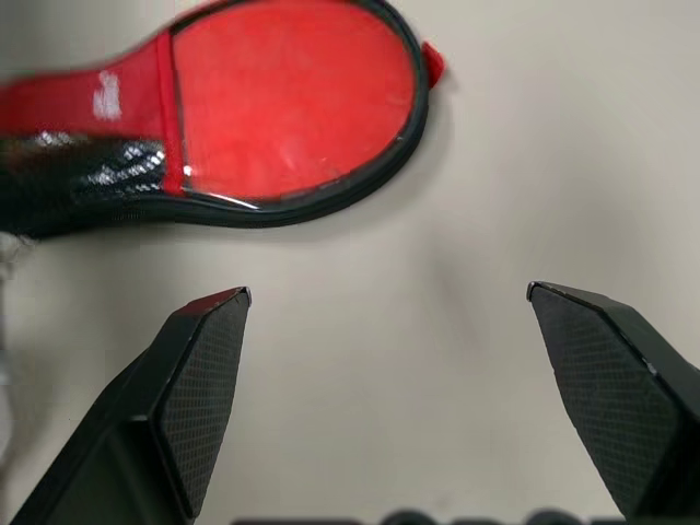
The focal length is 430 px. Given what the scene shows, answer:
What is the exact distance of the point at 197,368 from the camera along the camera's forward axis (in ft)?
0.230

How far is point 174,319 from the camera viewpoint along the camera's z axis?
0.248 ft

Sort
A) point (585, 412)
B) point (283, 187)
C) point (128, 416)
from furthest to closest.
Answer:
point (283, 187) > point (585, 412) > point (128, 416)

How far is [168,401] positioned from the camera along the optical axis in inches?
2.38

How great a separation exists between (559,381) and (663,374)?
0.098 ft

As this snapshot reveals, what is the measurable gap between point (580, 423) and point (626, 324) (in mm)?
23

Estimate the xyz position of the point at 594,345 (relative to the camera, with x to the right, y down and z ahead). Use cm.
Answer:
(4.5, 1.5, 7.7)

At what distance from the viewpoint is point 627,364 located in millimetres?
68

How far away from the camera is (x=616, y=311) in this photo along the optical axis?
0.076m

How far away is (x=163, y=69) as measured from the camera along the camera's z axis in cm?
24.8

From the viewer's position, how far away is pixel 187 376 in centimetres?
6.6

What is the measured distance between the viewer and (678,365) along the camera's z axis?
0.064 metres

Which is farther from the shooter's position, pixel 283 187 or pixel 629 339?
pixel 283 187

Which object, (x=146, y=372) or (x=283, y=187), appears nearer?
(x=146, y=372)

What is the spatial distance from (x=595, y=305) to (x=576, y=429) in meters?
0.025

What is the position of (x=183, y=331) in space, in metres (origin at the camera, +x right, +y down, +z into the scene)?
(-0.027, 0.012, 0.072)

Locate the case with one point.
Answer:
(275, 104)

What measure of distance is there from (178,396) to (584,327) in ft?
0.236
